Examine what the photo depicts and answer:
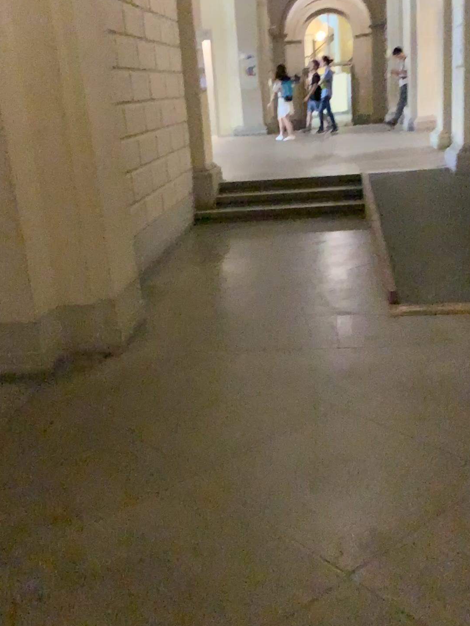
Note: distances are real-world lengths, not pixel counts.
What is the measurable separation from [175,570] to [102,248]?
7.56 ft

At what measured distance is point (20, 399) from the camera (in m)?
3.74

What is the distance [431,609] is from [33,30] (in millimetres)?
3285

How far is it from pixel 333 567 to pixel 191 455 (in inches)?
36.8

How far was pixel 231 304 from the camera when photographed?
4977 millimetres

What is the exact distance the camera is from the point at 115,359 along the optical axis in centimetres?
417

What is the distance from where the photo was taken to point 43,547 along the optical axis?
2.48m

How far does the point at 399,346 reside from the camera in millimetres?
4009

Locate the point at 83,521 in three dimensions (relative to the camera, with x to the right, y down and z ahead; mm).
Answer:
(-560, 766, 2620)

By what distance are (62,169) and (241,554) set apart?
97.4 inches

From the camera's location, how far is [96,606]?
2.18 m

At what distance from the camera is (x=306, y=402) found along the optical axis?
342cm

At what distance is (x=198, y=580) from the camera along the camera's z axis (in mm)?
2265

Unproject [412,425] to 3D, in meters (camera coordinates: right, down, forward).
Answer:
(0.78, 0.50, 3.11)

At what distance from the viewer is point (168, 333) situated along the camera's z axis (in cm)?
452

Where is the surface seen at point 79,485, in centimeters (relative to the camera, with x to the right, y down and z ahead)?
(-63, 69, 286)

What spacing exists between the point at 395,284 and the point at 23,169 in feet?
8.64

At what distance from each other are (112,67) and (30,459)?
8.41 ft
